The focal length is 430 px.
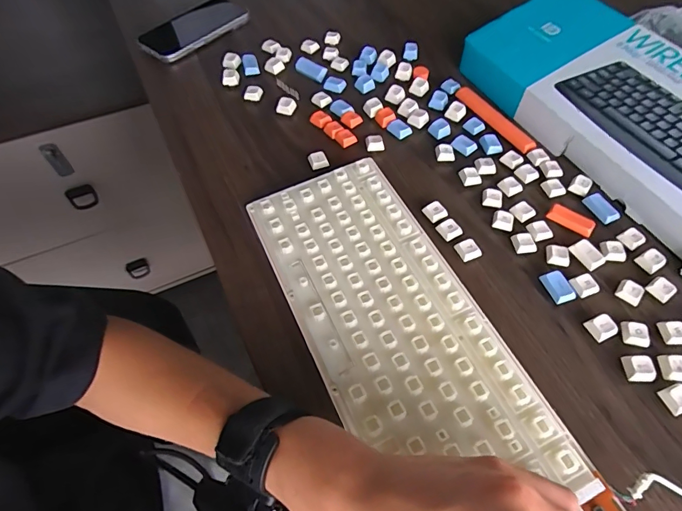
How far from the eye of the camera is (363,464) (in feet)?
0.731

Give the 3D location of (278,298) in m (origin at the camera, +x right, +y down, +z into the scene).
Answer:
(-0.052, 0.036, 0.357)

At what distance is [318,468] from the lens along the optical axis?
0.222 m

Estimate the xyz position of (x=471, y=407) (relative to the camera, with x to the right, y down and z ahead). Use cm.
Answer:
(8.9, 10.3, 28.6)

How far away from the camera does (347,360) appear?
311mm

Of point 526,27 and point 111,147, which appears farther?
point 111,147

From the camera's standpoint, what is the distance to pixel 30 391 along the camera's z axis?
268mm

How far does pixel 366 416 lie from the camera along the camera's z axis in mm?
288

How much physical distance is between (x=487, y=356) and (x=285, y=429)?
15.2 centimetres

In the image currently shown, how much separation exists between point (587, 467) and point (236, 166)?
39.5 centimetres

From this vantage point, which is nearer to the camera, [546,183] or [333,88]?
[546,183]

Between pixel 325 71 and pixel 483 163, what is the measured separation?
8.81 inches

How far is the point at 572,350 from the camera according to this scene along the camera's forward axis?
1.077 ft

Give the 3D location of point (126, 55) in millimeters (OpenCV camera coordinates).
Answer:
(-414, -388, 838)

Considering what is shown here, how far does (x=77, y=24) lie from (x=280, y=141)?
2.228 ft

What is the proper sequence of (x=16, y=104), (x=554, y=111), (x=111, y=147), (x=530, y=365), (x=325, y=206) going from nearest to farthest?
1. (x=530, y=365)
2. (x=325, y=206)
3. (x=554, y=111)
4. (x=16, y=104)
5. (x=111, y=147)

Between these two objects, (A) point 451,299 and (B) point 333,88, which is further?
(B) point 333,88

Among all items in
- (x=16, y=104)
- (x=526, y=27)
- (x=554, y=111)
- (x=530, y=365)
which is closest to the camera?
(x=530, y=365)

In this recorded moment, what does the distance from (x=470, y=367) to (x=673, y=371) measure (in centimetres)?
15.4

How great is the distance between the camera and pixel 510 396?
0.949 ft

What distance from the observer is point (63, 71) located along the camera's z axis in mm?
838

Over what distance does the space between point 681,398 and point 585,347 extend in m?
0.067

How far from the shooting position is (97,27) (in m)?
0.860
